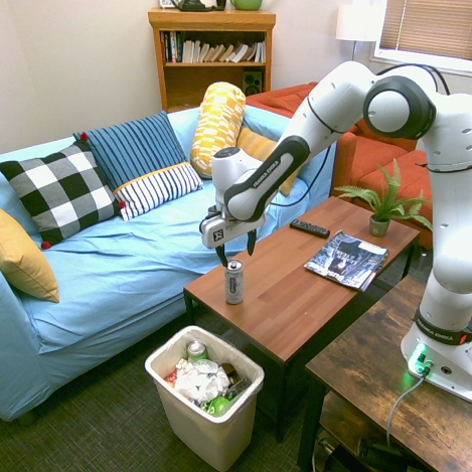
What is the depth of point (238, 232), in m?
1.11
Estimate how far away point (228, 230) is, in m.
1.09
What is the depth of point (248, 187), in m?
0.88
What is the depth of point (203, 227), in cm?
105.0
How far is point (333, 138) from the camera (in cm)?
81.8
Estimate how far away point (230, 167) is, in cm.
96.8
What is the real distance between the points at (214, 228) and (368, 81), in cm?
52.6
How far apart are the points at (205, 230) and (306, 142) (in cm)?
38.2
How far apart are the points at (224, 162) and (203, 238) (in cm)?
22.1
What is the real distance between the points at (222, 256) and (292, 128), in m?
0.45
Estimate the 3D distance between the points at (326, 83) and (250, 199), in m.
0.29
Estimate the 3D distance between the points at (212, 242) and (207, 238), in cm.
2.3
